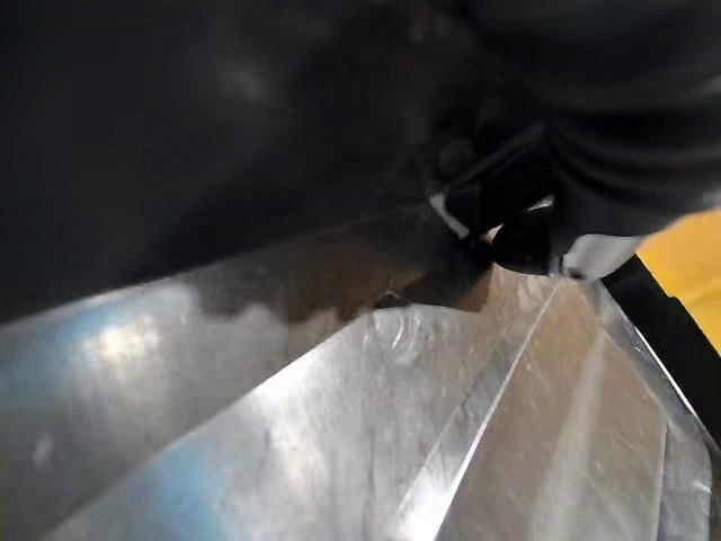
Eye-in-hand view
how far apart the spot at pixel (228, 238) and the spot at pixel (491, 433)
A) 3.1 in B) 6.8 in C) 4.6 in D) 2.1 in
A
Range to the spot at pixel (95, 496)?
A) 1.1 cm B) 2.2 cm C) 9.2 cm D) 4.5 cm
D
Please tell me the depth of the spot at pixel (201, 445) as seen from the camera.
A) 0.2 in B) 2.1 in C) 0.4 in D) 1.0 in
B
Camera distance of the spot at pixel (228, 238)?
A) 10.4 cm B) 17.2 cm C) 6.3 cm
C
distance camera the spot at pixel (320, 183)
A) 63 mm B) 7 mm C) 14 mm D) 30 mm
A
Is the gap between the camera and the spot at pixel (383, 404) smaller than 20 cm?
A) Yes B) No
A
